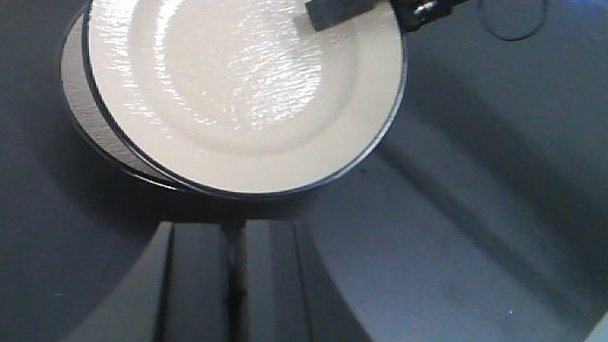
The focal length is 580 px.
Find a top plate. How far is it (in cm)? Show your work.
Pixel: (216, 81)
Edge pixels: (86, 50), (403, 50)
Size in pixels = 403 − 86 = 317 px
Actual size ≈ 21.5 cm
Depth = focal length × actual size ÷ size in pixels = 580 × 21.5 ÷ 317 = 39.3 cm
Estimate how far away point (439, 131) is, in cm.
50.8
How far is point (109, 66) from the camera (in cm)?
38.1
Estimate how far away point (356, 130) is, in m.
0.382
